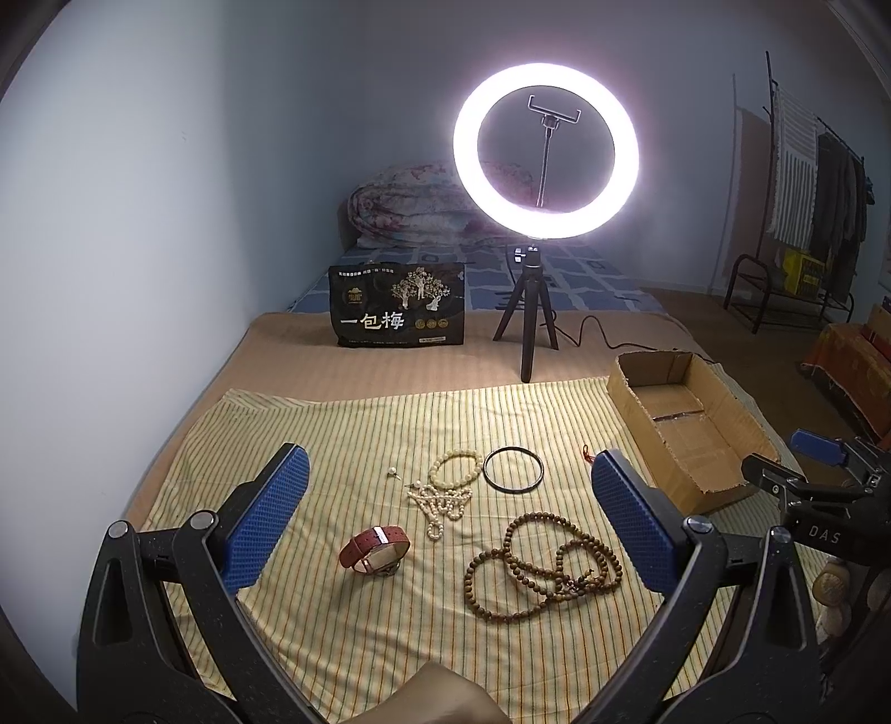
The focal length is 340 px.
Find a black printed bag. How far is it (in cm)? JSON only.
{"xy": [397, 305], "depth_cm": 58.1}
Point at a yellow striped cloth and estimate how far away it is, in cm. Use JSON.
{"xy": [346, 422], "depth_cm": 43.9}
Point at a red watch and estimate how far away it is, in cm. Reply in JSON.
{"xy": [374, 549], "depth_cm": 24.7}
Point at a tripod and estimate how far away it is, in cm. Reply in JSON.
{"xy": [531, 333], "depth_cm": 52.2}
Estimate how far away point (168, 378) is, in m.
0.40
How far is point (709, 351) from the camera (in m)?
1.22
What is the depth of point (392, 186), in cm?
110.8
